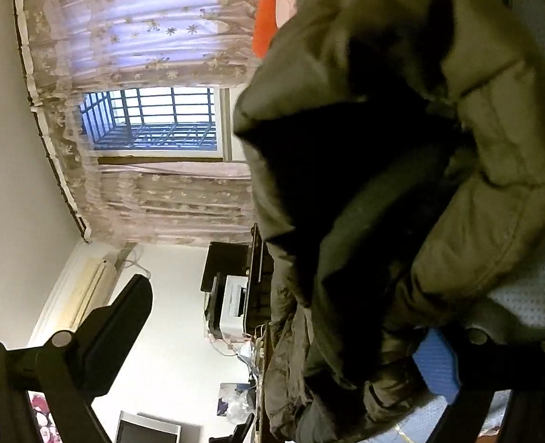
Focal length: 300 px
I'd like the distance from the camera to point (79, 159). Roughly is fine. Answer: 2.0m
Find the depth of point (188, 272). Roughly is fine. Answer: 2.5m
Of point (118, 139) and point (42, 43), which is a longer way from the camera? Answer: point (118, 139)
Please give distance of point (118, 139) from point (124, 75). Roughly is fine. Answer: 1.0m
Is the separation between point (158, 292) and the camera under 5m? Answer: yes
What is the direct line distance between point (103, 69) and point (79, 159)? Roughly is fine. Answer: 0.8m
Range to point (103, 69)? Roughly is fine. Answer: 1.5m
